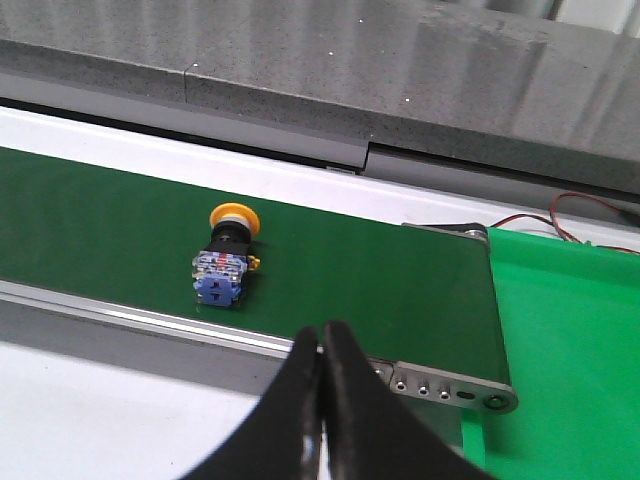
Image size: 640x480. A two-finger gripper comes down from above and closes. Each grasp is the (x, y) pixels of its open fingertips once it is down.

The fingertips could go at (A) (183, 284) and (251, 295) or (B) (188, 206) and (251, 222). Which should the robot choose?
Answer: A

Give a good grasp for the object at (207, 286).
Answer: [[187, 254], [276, 275]]

